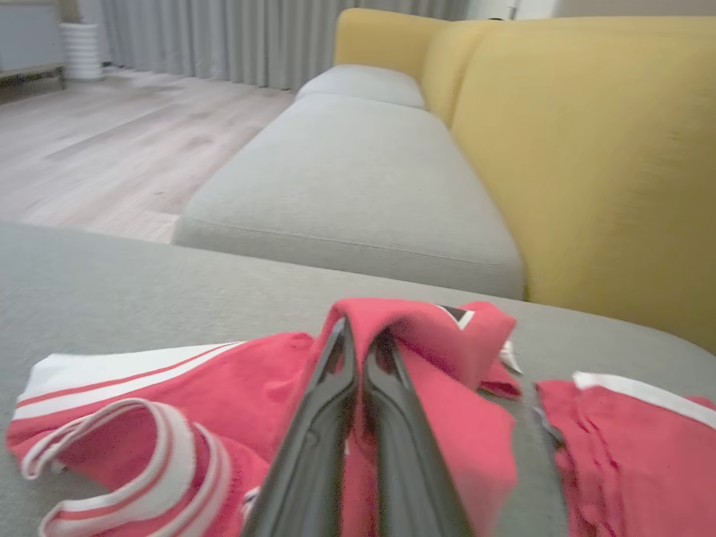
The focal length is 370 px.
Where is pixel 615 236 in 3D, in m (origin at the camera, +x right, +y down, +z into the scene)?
(0.330, -0.041, 0.472)

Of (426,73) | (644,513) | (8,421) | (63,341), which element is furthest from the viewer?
(426,73)

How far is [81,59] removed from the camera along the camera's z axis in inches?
103.76

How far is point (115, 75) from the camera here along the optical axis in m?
3.02

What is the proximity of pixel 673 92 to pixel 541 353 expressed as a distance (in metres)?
0.34

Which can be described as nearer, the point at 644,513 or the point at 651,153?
the point at 644,513

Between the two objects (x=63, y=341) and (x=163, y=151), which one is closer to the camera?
(x=63, y=341)

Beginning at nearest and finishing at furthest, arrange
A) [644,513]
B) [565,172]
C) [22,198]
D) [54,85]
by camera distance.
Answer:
1. [644,513]
2. [565,172]
3. [22,198]
4. [54,85]

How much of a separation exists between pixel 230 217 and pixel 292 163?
7.65 inches

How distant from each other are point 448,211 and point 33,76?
3.44 metres

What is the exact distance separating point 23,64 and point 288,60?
1.89 m

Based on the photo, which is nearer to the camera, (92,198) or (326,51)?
(92,198)

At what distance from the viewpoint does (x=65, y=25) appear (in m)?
2.48

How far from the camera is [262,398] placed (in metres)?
0.21

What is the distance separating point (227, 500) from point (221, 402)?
5.5 centimetres

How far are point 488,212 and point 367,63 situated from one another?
2352mm

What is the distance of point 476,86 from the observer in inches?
46.59

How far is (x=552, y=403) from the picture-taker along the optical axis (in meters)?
0.24

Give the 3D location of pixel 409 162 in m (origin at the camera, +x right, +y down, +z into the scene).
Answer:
(0.108, -0.218, 0.785)

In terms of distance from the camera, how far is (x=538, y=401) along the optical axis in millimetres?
272

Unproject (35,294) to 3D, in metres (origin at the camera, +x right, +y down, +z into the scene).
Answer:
(-0.266, 0.022, 0.296)

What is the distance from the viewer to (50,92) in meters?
2.36

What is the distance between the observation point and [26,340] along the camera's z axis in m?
0.25
